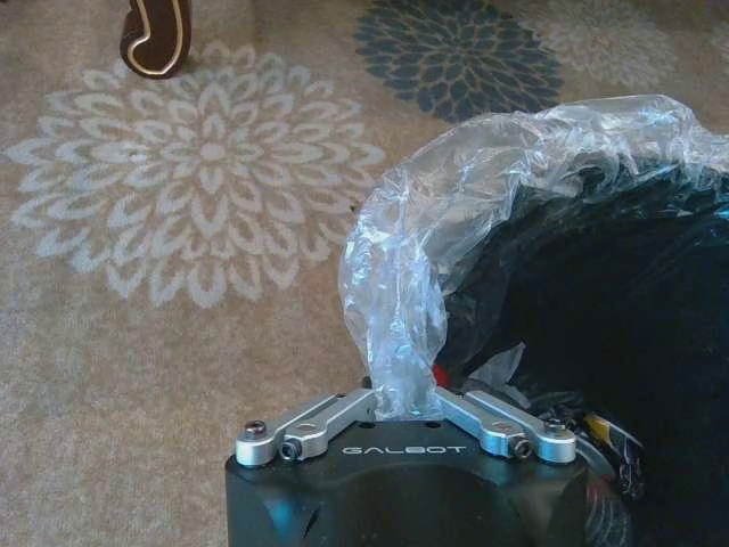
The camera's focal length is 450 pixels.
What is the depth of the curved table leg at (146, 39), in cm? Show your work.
Real size ≈ 8.6 cm
Edges: (122, 39), (189, 39)
Apparent size = 189 - 122 = 67 px
Depth = focal length · real size / apparent size = 450 · 8.6 / 67 = 57.8 cm
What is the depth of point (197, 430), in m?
0.424
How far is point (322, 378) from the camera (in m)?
0.469
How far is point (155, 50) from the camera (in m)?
0.600
